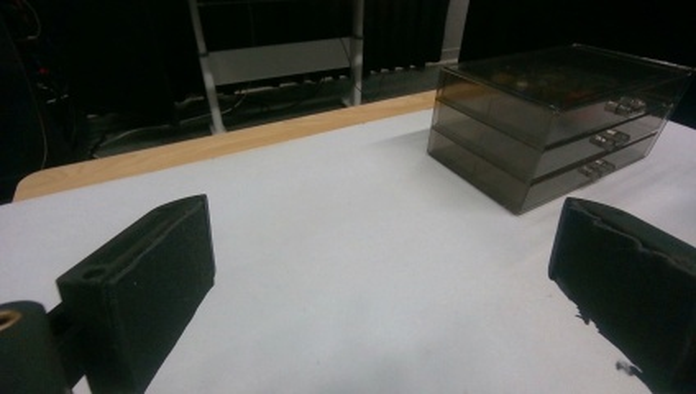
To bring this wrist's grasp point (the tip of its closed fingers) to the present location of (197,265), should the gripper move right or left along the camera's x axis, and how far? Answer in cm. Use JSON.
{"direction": "left", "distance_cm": 4.4}

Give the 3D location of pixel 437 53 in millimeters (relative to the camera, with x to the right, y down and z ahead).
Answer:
(663, -1072, 2637)

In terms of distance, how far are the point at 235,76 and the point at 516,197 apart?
1617mm

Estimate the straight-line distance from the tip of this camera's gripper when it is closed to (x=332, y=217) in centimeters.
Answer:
21.5

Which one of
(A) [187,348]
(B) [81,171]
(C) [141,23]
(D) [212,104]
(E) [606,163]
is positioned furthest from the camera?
(D) [212,104]

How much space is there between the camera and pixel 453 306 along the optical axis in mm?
253

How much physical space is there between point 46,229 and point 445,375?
0.344 m

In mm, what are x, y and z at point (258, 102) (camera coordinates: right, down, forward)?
(-525, -558, 2087)

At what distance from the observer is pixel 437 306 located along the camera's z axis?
0.828 feet

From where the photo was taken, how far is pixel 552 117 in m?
0.275

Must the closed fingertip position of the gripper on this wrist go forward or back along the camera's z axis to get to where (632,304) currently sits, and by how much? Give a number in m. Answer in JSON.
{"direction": "back", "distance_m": 0.046}

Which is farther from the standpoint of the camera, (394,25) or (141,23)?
(394,25)

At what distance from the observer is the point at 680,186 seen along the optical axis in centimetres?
38.0

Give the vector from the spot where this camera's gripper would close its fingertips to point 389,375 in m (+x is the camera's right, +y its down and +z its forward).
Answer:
(0.015, 0.099, 0.099)

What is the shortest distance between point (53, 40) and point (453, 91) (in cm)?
186.3

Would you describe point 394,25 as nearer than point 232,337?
No

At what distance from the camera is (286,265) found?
0.920 ft

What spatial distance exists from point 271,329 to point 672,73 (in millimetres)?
452

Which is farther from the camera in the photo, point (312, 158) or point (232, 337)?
point (312, 158)

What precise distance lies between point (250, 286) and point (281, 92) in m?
2.107

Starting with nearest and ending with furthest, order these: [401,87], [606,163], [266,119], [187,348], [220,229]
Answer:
[187,348] < [220,229] < [606,163] < [266,119] < [401,87]

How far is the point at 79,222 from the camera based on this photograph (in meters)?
0.316

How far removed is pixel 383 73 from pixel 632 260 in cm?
262.5

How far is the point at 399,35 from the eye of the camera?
7.940 ft

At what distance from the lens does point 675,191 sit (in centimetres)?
37.2

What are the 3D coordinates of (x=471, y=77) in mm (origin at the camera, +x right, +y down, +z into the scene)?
(116, -112, 333)

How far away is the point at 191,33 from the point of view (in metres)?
1.485
